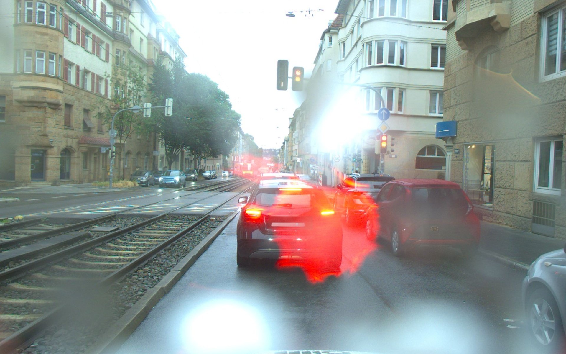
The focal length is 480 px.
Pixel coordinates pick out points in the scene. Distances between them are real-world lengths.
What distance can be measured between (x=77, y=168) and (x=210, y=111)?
2186 centimetres

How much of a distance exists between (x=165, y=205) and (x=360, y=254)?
12765 mm

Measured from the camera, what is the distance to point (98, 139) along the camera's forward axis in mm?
42593

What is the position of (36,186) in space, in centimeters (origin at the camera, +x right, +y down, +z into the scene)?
(-1799, 84, 3406)

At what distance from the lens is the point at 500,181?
14.5 metres

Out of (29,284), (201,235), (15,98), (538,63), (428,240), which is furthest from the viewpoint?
(15,98)

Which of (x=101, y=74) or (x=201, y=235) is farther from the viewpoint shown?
(x=101, y=74)

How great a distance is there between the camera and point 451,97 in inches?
742

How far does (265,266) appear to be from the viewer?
7525mm

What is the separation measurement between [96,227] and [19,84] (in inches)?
984

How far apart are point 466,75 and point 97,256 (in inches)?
550

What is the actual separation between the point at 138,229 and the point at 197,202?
999 cm

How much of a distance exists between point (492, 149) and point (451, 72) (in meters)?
3.95

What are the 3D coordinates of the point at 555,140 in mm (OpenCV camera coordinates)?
(6782, -807, 12043)

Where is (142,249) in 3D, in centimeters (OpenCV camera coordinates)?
(-311, 154, 1020)

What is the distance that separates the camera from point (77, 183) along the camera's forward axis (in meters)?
39.1

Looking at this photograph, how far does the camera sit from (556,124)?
11728 mm

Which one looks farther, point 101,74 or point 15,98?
point 101,74

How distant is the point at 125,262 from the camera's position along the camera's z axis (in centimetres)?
882

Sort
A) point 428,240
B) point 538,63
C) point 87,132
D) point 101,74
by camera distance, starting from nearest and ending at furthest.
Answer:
1. point 428,240
2. point 538,63
3. point 87,132
4. point 101,74

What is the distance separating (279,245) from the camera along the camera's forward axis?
24.6 ft

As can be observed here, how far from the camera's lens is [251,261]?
25.4ft

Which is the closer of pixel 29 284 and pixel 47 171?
pixel 29 284
